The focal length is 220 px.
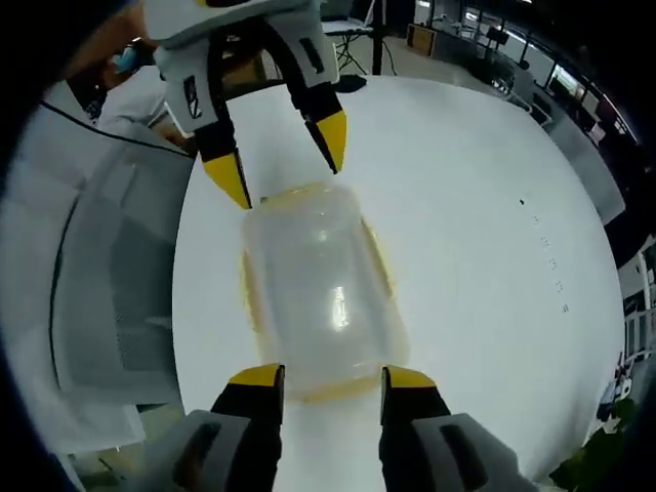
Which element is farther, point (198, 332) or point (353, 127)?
point (353, 127)

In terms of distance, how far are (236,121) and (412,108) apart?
0.391 m

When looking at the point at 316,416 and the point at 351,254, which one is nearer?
the point at 316,416

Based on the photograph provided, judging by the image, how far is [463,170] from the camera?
0.290m

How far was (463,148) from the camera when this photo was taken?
1.023 ft

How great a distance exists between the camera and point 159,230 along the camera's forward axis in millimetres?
290

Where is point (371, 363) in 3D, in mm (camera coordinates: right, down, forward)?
(43, 106, 204)

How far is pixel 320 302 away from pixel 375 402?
0.411ft

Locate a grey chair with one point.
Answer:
(114,287)

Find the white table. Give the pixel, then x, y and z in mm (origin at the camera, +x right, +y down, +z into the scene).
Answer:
(483, 226), at (222, -52, 252)

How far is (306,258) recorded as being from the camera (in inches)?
9.77

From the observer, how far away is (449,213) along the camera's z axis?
0.855 ft

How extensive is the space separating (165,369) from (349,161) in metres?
0.413

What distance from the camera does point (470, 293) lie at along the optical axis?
0.221 metres

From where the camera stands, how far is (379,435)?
0.173 metres

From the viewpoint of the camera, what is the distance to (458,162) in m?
0.297

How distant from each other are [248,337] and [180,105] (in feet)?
0.738

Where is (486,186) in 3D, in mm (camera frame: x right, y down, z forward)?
(265, -128, 278)

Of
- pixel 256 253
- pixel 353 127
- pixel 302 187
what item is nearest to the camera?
pixel 256 253
